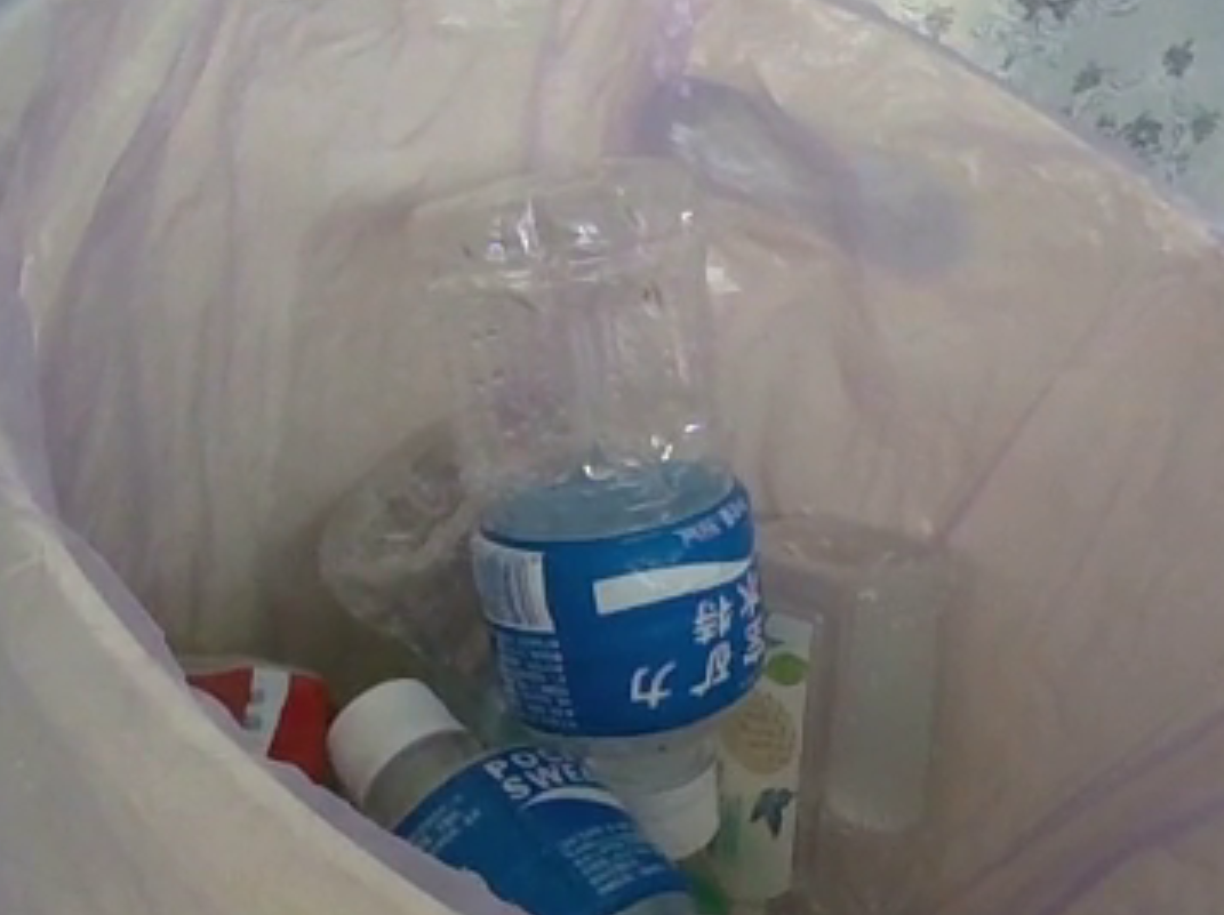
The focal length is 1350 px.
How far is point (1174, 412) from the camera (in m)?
0.314
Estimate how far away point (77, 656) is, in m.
0.130
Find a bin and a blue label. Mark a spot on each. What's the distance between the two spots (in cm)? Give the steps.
Bin: at (84, 361), depth ≈ 24.3 cm
Blue label: at (519, 820), depth ≈ 28.1 cm
Difference in the image plane ≈ 11.7 cm
Depth difference = 28.1 − 24.3 = 3.8 cm
Total distance = √(difference in the image plane² + depth difference²) = √(11.7² + 3.8²) = 12.3 cm
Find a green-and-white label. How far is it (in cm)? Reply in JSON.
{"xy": [762, 738], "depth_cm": 33.5}
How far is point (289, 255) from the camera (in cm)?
29.3
